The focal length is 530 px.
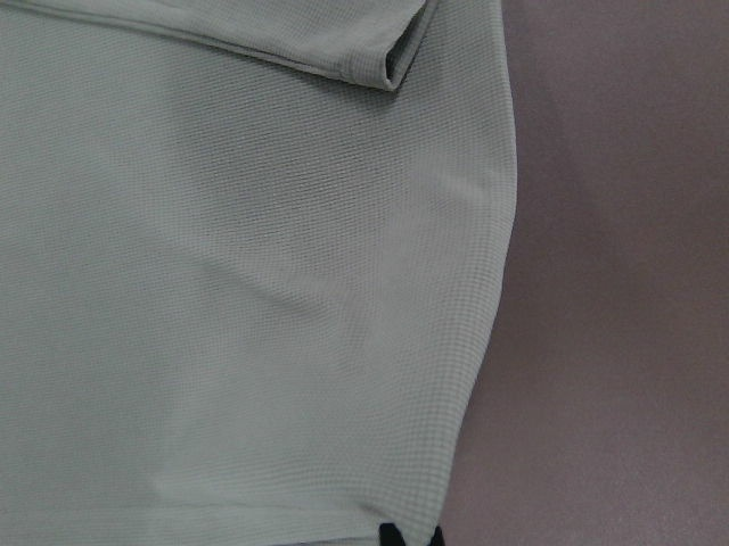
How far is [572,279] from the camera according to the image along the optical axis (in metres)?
0.240

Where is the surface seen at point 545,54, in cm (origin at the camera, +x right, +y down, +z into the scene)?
(8.0, -9.8, 23.6)

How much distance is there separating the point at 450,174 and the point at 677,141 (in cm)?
9.8

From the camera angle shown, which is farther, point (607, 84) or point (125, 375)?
point (125, 375)

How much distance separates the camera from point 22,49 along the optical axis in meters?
0.286

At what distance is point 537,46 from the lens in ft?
0.776

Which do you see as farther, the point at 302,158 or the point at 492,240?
the point at 302,158

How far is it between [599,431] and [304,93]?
211mm

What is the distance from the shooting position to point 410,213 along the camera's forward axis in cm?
25.1

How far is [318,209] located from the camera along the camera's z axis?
25.8 centimetres

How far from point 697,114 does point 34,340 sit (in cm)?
35.1

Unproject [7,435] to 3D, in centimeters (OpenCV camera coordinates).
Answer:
(-20.2, 9.3, 29.6)

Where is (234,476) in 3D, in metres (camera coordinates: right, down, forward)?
(-0.064, 0.100, 0.257)

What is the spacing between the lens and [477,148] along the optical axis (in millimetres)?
243

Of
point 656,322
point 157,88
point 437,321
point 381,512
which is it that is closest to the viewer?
point 381,512

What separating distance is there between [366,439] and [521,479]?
96 mm

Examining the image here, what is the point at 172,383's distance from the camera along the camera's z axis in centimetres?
27.9

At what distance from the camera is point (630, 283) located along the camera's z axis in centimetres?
23.5

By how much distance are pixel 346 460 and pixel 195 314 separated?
0.390ft

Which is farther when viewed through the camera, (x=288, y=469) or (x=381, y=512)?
(x=288, y=469)

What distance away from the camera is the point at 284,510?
22.9 cm

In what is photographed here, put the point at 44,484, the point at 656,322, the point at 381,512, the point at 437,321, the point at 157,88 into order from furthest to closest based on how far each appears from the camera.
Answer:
the point at 44,484 → the point at 157,88 → the point at 656,322 → the point at 437,321 → the point at 381,512

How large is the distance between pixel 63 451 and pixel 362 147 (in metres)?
0.234
